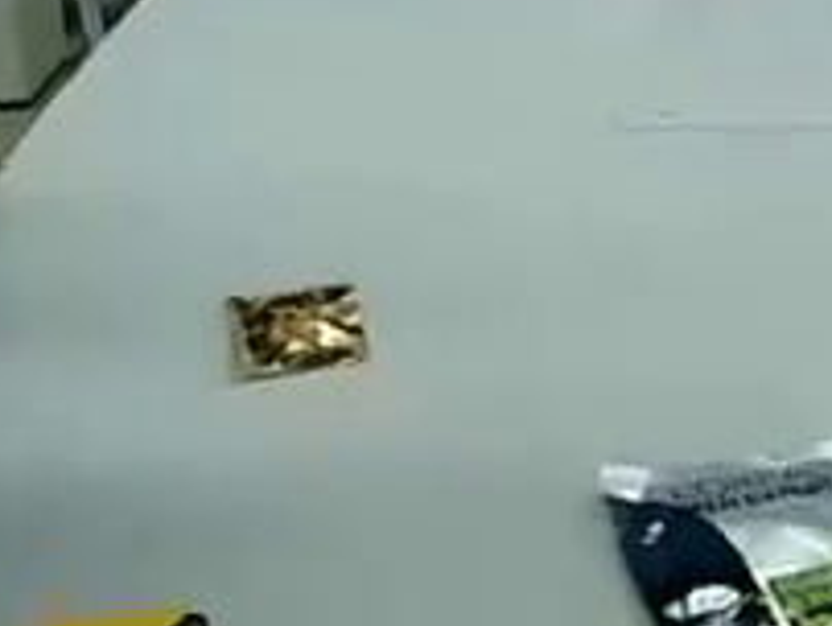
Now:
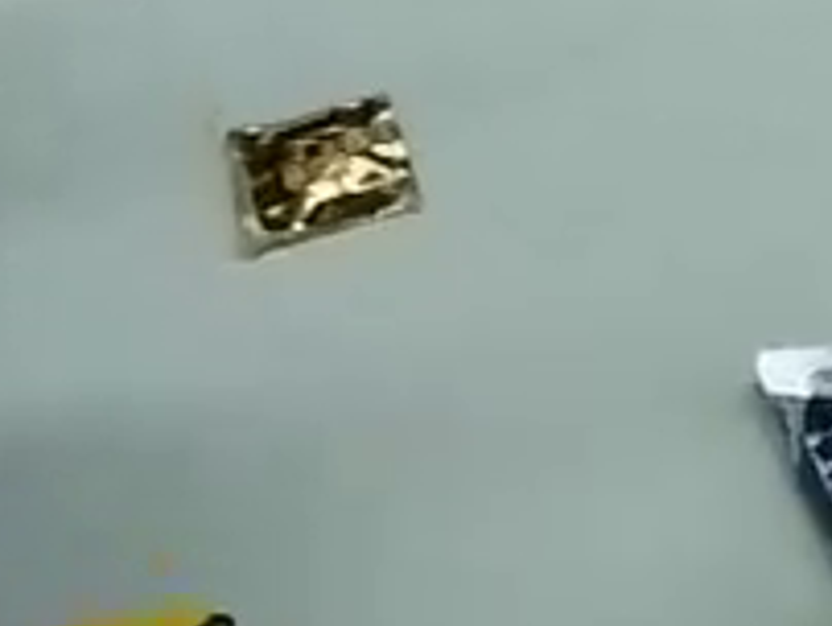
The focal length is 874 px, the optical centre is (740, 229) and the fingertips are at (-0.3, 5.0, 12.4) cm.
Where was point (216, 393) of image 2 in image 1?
[201, 471]
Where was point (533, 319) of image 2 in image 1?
[444, 442]
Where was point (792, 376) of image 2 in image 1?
[629, 486]
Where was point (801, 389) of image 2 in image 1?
[634, 495]
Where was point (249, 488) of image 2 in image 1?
[218, 536]
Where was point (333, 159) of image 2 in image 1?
[307, 322]
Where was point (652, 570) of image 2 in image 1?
[507, 610]
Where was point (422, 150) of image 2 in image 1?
[373, 326]
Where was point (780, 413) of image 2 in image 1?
[617, 513]
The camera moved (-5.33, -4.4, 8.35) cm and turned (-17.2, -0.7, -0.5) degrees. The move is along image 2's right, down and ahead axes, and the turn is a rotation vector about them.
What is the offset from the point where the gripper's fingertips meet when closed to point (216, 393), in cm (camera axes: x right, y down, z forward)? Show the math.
In image 1: (201, 471)
Lens distortion: too large to triangulate
Depth ≈ 21.2 cm
Right of the camera ≈ -14.9 cm
Down from the camera ≈ 4.6 cm
From the fingertips = (right, down, depth) - fingertips = (-14.9, 4.6, 21.2) - (-0.3, 5.0, 12.4) = (-14.6, -0.4, 8.8) cm
Would closing now pinch that exact spot? no
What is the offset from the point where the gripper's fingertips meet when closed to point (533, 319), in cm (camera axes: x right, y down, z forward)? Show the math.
In image 1: (444, 442)
Lens distortion: too large to triangulate
Depth ≈ 25.2 cm
Right of the camera = (x - centre x) * depth / focal length = (533 - 740) * 25.2 / 874 = -6.0 cm
Down from the camera = (y - centre y) * depth / focal length = (319 - 229) * 25.2 / 874 = 2.6 cm
From the fingertips = (right, down, depth) - fingertips = (-6.0, 2.6, 25.2) - (-0.3, 5.0, 12.4) = (-5.7, -2.4, 12.8) cm
Would closing now pinch that exact spot? no
